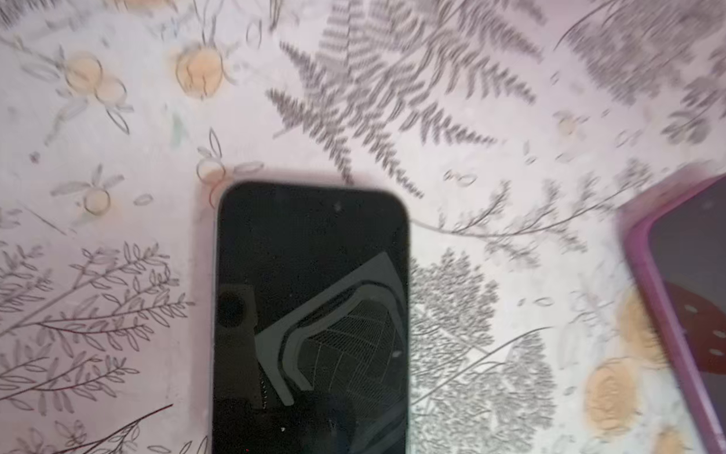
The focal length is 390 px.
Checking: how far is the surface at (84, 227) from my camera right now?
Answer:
11.4 cm.
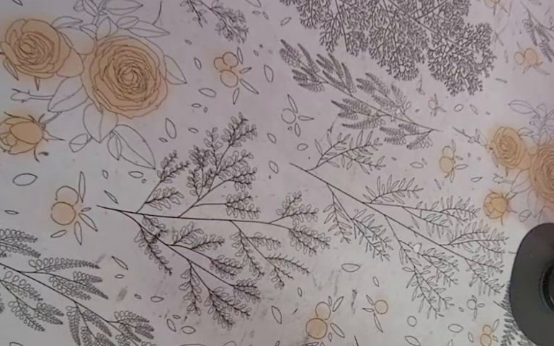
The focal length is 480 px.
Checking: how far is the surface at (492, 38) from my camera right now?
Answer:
32.6 cm.
